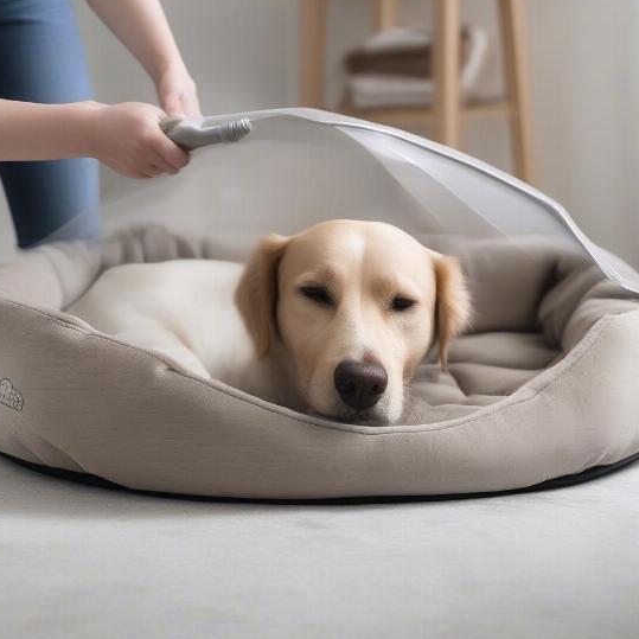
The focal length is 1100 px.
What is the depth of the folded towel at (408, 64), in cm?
310.2
